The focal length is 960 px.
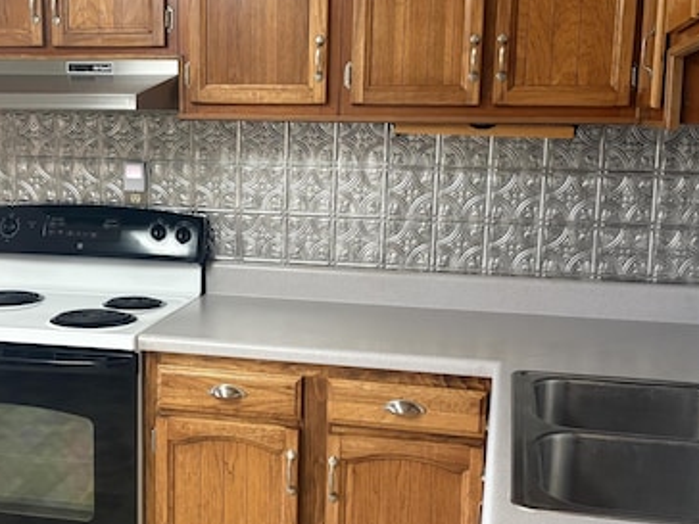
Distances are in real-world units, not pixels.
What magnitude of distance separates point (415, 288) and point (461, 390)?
1.97 ft

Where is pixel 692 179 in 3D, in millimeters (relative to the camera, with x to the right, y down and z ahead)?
(935, -226, 2722)

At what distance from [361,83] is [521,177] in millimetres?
581

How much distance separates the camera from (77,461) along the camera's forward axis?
2.42 meters

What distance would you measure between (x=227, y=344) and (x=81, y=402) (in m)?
0.41

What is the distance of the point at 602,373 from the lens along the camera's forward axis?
2156 millimetres

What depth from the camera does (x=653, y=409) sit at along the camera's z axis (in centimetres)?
208

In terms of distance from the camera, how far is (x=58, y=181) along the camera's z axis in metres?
2.99

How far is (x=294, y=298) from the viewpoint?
2866 millimetres

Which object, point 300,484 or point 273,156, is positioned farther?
point 273,156

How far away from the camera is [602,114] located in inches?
96.1

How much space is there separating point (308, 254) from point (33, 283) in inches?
34.2

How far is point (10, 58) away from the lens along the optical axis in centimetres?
261

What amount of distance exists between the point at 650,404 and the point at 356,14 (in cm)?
118

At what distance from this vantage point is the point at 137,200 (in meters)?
2.96

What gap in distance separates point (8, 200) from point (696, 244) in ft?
6.81

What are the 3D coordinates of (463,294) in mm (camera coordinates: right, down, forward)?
(327, 95, 2805)

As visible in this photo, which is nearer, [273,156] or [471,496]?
[471,496]

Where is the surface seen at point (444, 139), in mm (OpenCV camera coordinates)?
(271, -354, 2799)

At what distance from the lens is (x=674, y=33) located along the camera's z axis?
6.78ft

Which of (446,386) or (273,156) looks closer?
(446,386)
